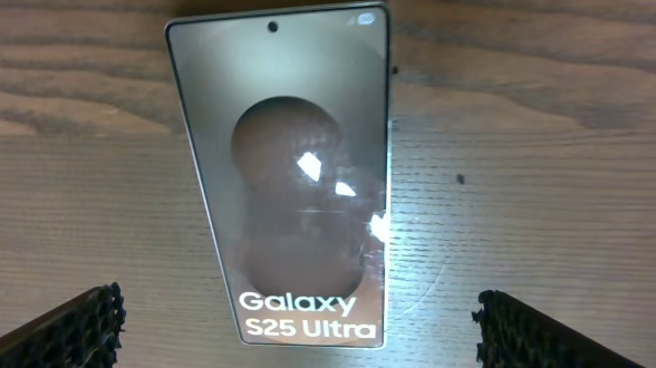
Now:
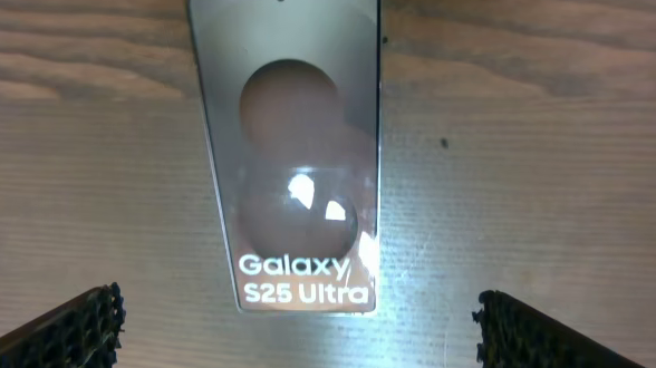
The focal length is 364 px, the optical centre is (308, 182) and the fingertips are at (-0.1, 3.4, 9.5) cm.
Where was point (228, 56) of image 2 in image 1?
[215, 91]
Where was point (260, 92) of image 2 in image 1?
[254, 131]
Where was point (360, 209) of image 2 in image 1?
[367, 250]
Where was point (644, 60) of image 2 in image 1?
out of view
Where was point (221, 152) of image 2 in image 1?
[214, 193]
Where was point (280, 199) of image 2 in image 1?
[280, 240]
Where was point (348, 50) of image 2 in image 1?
[352, 87]
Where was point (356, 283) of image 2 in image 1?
[363, 320]
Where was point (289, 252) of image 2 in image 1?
[291, 291]
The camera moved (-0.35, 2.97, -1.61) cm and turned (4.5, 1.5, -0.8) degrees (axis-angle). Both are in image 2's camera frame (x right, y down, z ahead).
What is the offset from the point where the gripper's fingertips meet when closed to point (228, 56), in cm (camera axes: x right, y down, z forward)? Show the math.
In image 1: (215, 91)
Lens distortion: small
Corrected for the turn = (215, 91) rotated by (-4.5, -1.5, 0.8) degrees = (207, 119)
Shift in y = 119 − 56 = 63 px
Pixels from centre = 119 − 182 = -63 px
Depth = (focal length × move down − pixels from centre × move ahead) ÷ shift = (364 × 2.97 − (-63) × (-1.61)) ÷ 63 = (1081.08 − 101.43) ÷ 63 = 979.65 ÷ 63 = 15.5 cm
Right of the camera = (x − centre x) × depth ÷ focal length = (228 − 308) × 15.5 ÷ 364 = -3.4 cm
Down from the camera = (y − centre y) × depth ÷ focal length = (56 − 182) × 15.5 ÷ 364 = -5.4 cm
From the fingertips = (right, down, depth) − fingertips = (-3.4, -5.4, 15.5) − (-0.1, 3.4, 9.5) = (-3.3, -8.8, 6.0) cm
Between the fingers? no
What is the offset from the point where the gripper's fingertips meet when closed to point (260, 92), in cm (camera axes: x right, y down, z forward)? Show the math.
In image 1: (254, 131)
Lens distortion: small
Corrected for the turn = (254, 131) rotated by (-4.5, -1.5, 0.8) degrees = (245, 159)
Shift in y = 159 − 92 = 67 px
Pixels from centre = 159 − 182 = -23 px
Depth = (focal length × move down − pixels from centre × move ahead) ÷ shift = (364 × 2.97 − (-23) × (-1.61)) ÷ 67 = (1081.08 − 37.03) ÷ 67 = 1044.05 ÷ 67 = 15.6 cm
Right of the camera = (x − centre x) × depth ÷ focal length = (260 − 308) × 15.6 ÷ 364 = -2.1 cm
Down from the camera = (y − centre y) × depth ÷ focal length = (92 − 182) × 15.6 ÷ 364 = -3.9 cm
From the fingertips = (right, down, depth) − fingertips = (-2.1, -3.9, 15.6) − (-0.1, 3.4, 9.5) = (-2.0, -7.3, 6.1) cm
Between the fingers? no
